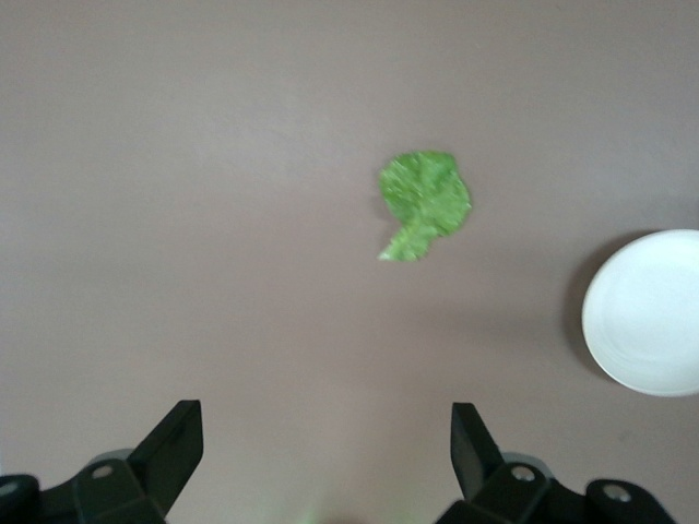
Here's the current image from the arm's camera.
What depth does the camera see the spot at (200, 485) at?
A) 728 mm B) 1107 mm
Answer: A) 728 mm
For this image, determine the depth of the spot at (518, 140).
A) 1223 mm B) 569 mm
Answer: B) 569 mm
Which of the spot at (3, 336) and the spot at (620, 167) is at the front, depth-wise?
A) the spot at (620, 167) B) the spot at (3, 336)
Answer: A) the spot at (620, 167)
Depth to the spot at (589, 451), please.
A) 2392 mm B) 633 mm C) 1231 mm D) 326 mm
Answer: B) 633 mm
Distance, the spot at (620, 167) to the spot at (518, 140)?
A) 233 mm B) 140 mm
Answer: B) 140 mm
Kindly provide the distance between the spot at (3, 336) and the spot at (200, 485).
A) 425 mm B) 246 mm
Answer: A) 425 mm
